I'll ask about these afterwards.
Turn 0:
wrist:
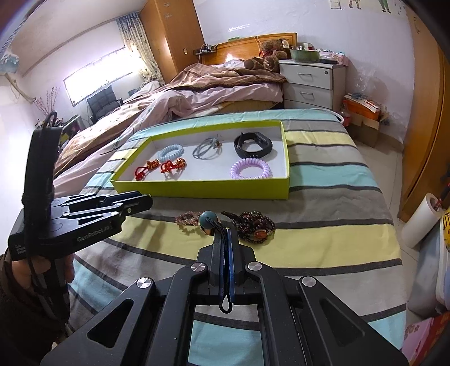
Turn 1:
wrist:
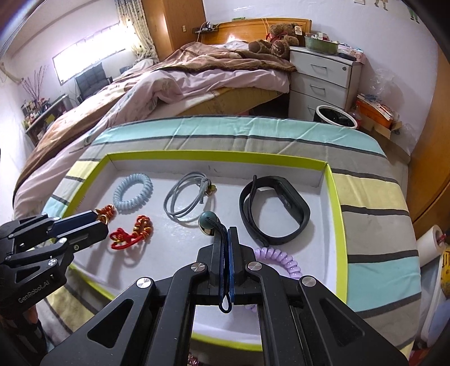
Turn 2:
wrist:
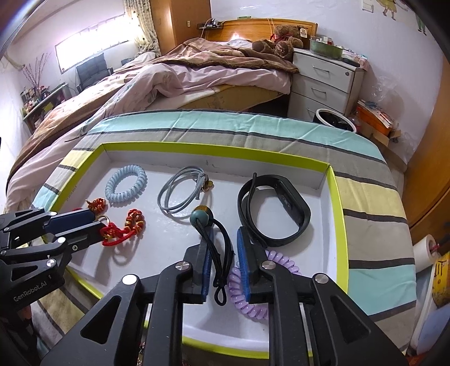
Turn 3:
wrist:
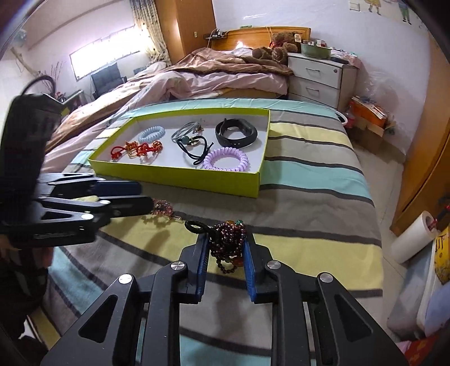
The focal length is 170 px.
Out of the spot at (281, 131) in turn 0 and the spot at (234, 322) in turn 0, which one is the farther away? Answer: The spot at (281, 131) in turn 0
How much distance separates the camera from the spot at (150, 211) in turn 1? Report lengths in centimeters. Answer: 17.0 centimeters
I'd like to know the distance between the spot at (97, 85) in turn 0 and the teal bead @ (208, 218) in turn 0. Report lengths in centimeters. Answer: 315.1 centimeters
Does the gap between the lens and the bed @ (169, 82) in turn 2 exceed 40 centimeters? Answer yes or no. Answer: Yes
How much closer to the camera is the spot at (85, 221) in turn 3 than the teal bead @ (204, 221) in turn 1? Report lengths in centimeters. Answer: 3.9 centimeters
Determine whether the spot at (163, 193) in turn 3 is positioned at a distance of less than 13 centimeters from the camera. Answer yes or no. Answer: No
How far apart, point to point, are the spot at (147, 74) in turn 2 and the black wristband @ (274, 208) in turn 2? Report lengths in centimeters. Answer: 65.2 centimeters
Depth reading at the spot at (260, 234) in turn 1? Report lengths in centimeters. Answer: 12.9 centimeters
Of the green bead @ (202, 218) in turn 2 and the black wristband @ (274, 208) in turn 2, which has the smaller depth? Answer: The green bead
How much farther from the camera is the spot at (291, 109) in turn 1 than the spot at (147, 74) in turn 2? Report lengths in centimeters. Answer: 54.8 centimeters
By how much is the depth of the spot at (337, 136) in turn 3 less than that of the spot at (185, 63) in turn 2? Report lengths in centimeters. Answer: 42.1 centimeters
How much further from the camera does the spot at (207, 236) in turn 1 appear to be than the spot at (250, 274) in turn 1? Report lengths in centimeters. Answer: 7.2 centimeters
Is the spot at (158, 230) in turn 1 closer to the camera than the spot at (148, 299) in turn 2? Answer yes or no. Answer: No
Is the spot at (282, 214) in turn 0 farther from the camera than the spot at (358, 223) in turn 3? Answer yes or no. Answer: Yes
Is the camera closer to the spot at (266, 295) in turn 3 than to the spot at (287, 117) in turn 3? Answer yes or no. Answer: Yes
